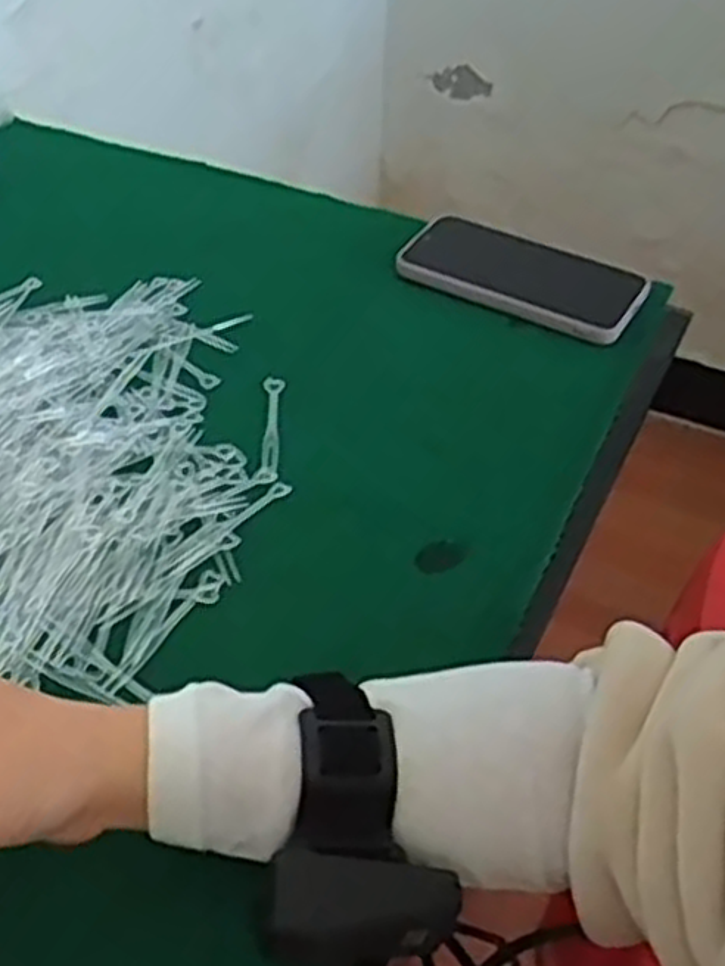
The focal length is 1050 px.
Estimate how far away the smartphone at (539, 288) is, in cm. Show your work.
Edge pixels: (407, 241), (635, 316)
Real size parallel to the image plane ≈ 16.2 cm
Apparent size = sqrt((635 - 407)^2 + (316 - 241)^2) = 240 px
Distance from the camera = focal length * real size / apparent size = 1050 * 16.2 / 240 = 70.9 cm
